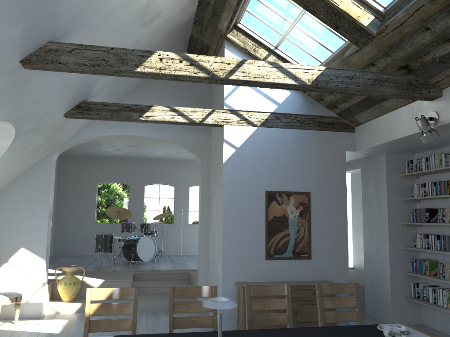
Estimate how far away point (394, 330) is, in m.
3.24
